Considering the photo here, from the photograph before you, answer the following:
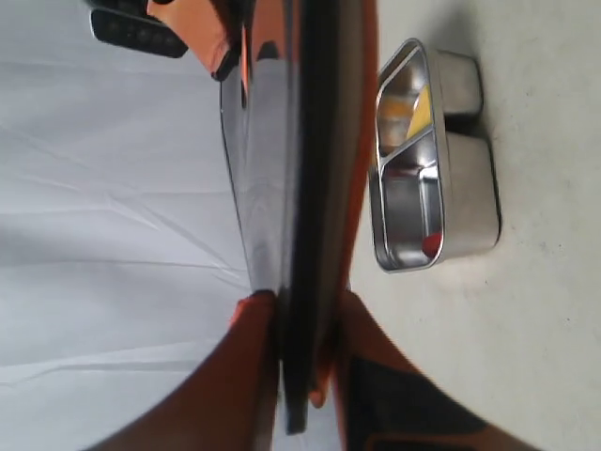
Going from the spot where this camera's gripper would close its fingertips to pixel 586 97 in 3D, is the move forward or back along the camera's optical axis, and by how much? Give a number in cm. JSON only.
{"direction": "forward", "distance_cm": 20.5}

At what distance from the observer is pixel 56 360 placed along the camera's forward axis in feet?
2.29

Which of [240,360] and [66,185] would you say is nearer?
[240,360]

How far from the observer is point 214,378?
0.08 meters

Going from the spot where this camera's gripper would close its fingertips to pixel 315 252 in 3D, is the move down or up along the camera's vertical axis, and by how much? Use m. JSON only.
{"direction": "up", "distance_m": 0.023}

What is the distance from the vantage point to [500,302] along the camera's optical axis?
0.41 m

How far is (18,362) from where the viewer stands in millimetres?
685

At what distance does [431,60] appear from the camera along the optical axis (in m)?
0.42

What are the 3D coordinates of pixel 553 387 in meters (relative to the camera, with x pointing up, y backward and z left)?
(-0.137, -0.349, -0.190)

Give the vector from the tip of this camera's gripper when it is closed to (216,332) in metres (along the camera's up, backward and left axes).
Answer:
(-0.182, -0.658, 0.141)

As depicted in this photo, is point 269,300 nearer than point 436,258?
Yes

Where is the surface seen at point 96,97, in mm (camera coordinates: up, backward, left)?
(193, -840, 366)

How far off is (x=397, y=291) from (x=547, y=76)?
0.33 metres

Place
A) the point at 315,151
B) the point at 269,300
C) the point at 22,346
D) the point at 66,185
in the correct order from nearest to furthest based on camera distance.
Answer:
the point at 315,151 → the point at 269,300 → the point at 22,346 → the point at 66,185

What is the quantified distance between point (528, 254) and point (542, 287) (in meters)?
0.03

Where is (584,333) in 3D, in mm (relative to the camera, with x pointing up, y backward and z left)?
(-89, -323, -197)

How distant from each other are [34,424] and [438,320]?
58.6 centimetres

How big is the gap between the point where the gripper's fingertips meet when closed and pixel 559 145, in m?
0.31

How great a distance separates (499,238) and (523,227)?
0.03 metres

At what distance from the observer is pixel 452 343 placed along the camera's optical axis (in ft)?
1.57

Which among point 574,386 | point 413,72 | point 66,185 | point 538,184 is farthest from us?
point 66,185

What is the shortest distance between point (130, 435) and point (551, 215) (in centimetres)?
36.2

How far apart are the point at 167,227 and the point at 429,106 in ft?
1.70

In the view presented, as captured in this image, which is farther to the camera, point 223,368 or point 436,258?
point 436,258

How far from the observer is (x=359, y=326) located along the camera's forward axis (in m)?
0.10

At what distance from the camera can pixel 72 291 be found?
733mm

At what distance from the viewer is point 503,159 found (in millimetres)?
406
